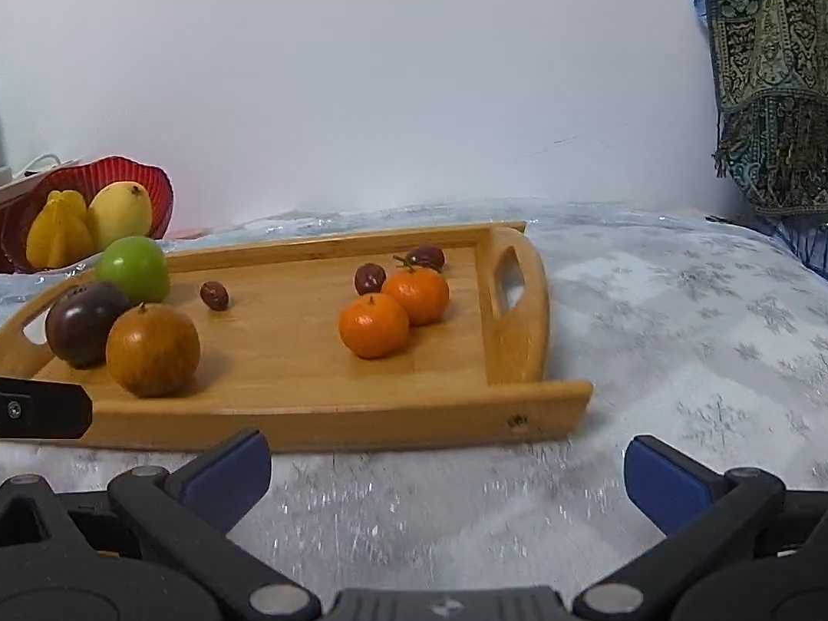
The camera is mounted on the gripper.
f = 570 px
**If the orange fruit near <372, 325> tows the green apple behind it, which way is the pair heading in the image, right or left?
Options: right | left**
right

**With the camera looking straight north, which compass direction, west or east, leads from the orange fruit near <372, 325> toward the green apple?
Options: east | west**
west

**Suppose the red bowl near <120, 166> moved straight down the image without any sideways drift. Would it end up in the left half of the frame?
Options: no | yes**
yes

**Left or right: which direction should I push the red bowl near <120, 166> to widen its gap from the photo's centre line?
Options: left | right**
left

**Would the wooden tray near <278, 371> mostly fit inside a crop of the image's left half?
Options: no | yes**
yes

